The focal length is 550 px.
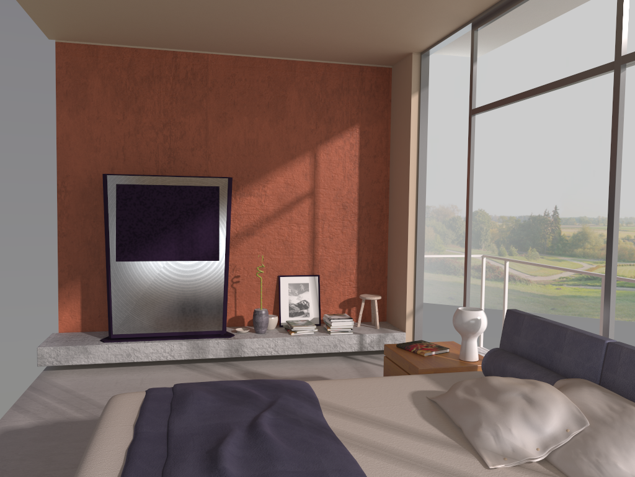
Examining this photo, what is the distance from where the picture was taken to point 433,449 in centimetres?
229

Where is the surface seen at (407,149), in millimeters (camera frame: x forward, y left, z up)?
(5730, -940, 921)

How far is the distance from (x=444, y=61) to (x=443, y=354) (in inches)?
807

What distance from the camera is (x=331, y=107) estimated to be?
19.8 ft

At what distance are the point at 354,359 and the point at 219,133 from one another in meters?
2.74

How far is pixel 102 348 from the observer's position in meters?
5.08

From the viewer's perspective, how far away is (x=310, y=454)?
2.17m

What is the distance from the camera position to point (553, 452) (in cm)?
217

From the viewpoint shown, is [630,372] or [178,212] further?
[178,212]

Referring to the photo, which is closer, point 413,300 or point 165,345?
point 165,345

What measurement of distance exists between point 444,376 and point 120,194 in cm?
348

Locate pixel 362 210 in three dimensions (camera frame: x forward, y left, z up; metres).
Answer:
(6.19, -0.51, 0.32)

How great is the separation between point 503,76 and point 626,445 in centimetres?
2134

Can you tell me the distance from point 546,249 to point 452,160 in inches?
197

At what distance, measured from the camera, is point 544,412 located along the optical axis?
226 cm

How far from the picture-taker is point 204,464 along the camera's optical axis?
2043mm

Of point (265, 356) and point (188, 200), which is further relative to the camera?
point (265, 356)

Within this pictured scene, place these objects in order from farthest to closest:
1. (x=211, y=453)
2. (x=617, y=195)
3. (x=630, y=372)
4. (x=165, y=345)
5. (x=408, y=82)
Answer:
(x=408, y=82) > (x=165, y=345) > (x=617, y=195) > (x=630, y=372) > (x=211, y=453)

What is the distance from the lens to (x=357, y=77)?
6.09m

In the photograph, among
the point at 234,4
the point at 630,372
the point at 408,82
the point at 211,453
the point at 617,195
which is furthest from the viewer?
the point at 408,82

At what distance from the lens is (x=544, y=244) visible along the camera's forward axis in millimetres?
20837

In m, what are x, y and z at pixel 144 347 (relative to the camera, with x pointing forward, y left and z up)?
(5.17, 1.62, -1.02)

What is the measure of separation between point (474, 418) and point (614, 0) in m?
21.8
